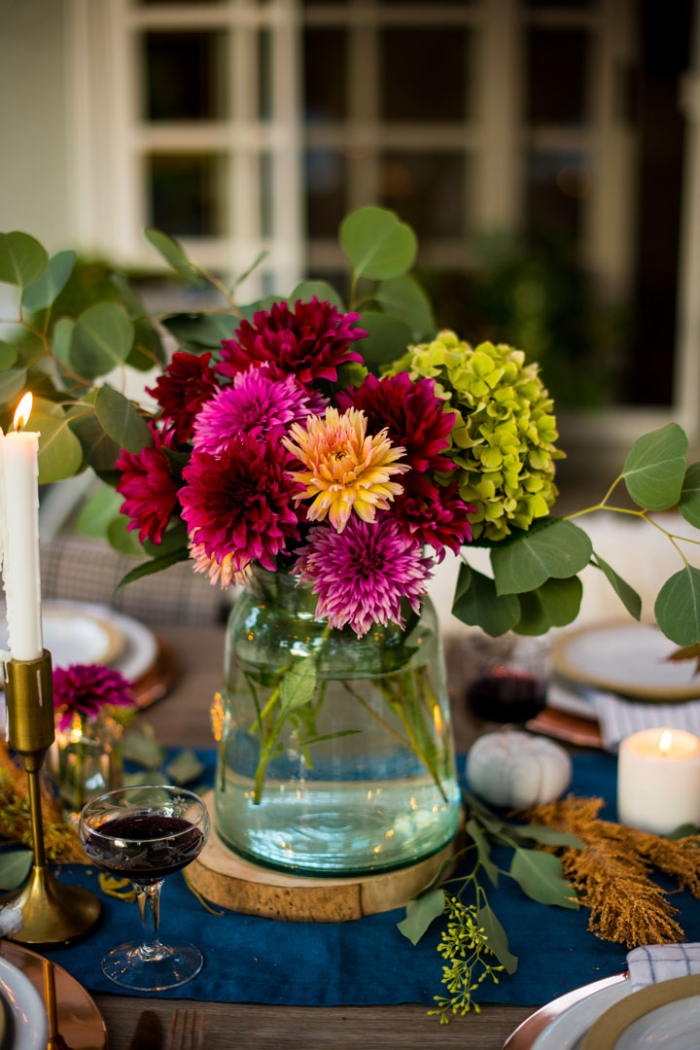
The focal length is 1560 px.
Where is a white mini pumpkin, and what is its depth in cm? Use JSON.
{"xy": [517, 769], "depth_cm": 133.6}
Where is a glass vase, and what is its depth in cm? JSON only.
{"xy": [332, 737], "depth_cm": 117.6}
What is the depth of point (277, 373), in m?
1.10
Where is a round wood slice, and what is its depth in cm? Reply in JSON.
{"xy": [303, 890], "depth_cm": 118.6}
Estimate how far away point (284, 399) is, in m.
1.09
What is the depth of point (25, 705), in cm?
112.3
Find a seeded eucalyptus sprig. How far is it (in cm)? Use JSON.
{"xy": [477, 915], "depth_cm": 115.1}
